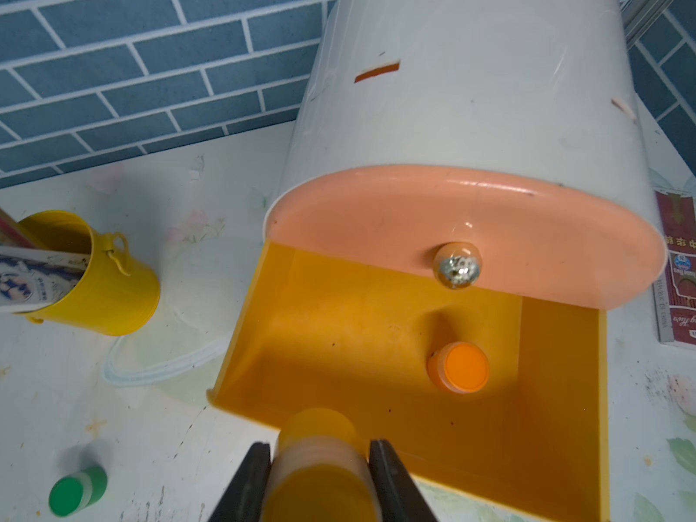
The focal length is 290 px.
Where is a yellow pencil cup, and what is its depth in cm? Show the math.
Position in the image: (108, 305)
Endpoints: (78, 326), (94, 230)
Size in pixels = √((94 - 78)² + (326 - 230)²) = 97 px
True size ≈ 9.1 cm
Distance from the camera = focal length × true size / size in pixels = 290 × 9.1 / 97 = 27.2 cm
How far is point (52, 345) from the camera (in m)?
0.350
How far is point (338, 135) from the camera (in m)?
0.139
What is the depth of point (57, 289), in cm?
25.2
